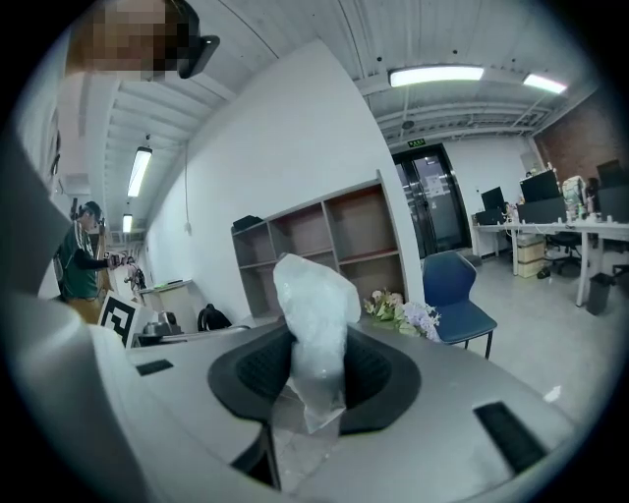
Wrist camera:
how much further back is the spot at (194, 322) compared to the blue chair at (451, 289)
(in mm)
Taking the blue chair at (451, 289) as the reference, the spot at (194, 322) is farther away by 399 millimeters.

Please tell me the depth of the spot at (294, 176) as seen from the camera. (in mm)
The camera is separated from the spot at (294, 176) by 804 millimeters.

From the camera, how far is the spot at (385, 298)? (in mm)
The distance between the camera and the spot at (385, 298) comes out to 604 millimeters.

depth from camera for the spot at (278, 222)
(in mm)
The z-distance from the camera to the spot at (278, 222) is 813 millimeters.

what is distance between the spot at (278, 222) and the spot at (262, 131)
(in mm)
The estimated distance from the spot at (262, 131) to the spot at (278, 222) is 725 millimeters.

